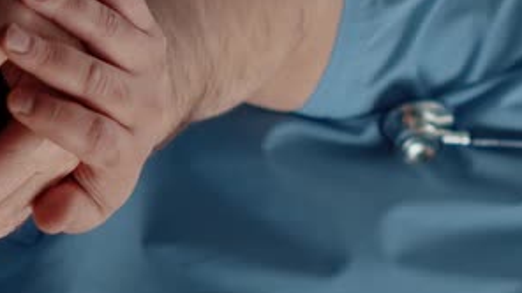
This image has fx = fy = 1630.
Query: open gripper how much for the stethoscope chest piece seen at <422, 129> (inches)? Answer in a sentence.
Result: A grasp on the stethoscope chest piece seen at <422, 129> requires a jaw opening of about 1.5in.
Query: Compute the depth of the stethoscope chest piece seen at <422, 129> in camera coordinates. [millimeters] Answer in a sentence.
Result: From the lens, the stethoscope chest piece seen at <422, 129> is about 997mm away.
